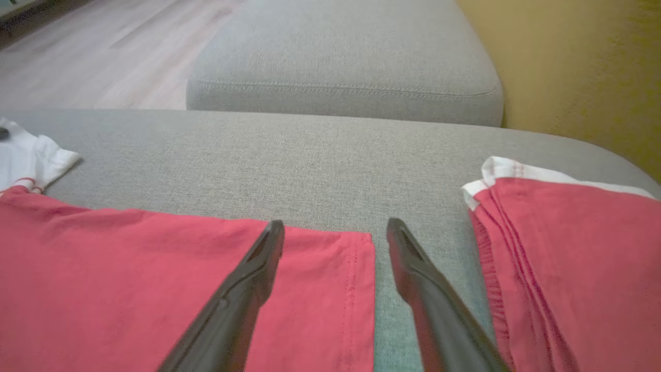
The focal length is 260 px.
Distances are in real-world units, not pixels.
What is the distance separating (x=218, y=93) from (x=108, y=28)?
69.87 inches

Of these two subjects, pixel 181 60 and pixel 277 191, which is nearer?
pixel 277 191

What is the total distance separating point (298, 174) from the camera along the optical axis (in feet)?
0.711

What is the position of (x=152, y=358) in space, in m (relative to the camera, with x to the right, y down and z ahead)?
(-0.091, 0.078, 0.126)

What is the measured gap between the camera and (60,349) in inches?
4.88

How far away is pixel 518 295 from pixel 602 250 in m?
0.056

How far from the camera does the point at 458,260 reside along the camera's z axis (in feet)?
0.559

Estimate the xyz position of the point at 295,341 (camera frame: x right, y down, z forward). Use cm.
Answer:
(-1.9, 7.4, 13.8)

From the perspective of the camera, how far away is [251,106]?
0.409 meters

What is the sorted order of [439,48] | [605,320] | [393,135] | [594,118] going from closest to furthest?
1. [605,320]
2. [393,135]
3. [594,118]
4. [439,48]

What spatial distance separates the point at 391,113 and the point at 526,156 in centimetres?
20.1

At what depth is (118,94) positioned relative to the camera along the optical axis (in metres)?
1.002

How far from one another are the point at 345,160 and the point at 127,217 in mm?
174

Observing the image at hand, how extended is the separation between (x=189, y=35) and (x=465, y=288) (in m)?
1.727

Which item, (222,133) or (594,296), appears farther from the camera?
(222,133)

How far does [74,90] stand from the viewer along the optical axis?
1.037 meters

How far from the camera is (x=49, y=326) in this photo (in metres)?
0.135

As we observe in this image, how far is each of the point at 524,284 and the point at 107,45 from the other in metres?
1.961

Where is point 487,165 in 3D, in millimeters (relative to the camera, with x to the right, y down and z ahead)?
(100, -26, 160)

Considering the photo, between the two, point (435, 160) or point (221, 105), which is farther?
point (221, 105)

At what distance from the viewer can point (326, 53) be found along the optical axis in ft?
1.335

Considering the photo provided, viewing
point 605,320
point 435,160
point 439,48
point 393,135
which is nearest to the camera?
point 605,320

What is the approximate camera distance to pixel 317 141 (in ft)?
0.829
